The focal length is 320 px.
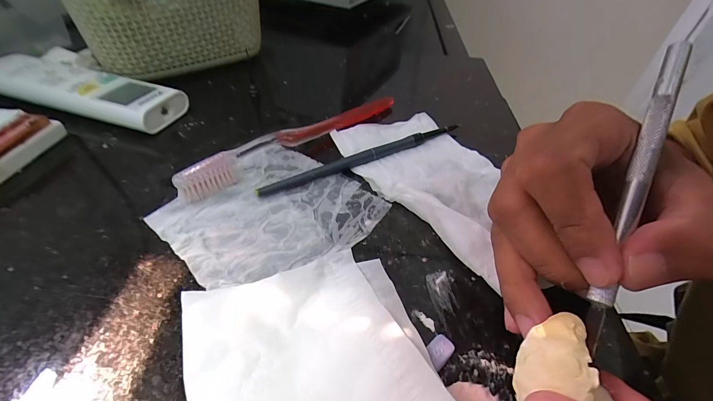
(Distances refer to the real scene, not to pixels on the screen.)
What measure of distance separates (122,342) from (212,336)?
0.04 metres

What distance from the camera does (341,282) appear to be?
0.511 feet

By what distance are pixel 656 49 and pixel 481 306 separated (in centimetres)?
129.2

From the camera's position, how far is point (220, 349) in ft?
0.41

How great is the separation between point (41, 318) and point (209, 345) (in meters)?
0.08

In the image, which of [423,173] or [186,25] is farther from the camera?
[186,25]

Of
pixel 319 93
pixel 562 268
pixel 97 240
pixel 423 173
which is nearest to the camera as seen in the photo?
pixel 562 268

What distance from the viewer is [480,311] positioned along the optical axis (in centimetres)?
15.3

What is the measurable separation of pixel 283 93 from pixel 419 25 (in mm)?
422

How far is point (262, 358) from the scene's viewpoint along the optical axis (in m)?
0.13

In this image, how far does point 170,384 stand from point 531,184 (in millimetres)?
156

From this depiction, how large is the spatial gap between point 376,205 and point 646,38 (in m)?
1.24

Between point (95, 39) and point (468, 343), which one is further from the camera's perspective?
point (95, 39)

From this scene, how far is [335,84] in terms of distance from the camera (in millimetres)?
735

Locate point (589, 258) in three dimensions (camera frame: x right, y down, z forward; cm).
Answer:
(8.0, 2.0, 10.9)

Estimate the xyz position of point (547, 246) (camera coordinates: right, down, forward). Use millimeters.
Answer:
(72, 17, 120)

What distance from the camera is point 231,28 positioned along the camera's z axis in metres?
0.31

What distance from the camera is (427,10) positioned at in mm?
877

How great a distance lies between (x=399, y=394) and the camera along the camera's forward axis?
11.6cm

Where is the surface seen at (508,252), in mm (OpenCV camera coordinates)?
(64, 22, 135)

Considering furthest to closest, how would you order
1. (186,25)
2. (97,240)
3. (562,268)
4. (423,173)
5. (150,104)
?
(186,25)
(150,104)
(423,173)
(97,240)
(562,268)

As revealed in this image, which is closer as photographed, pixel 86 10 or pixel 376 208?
pixel 376 208

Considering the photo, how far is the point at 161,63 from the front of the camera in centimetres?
29.4
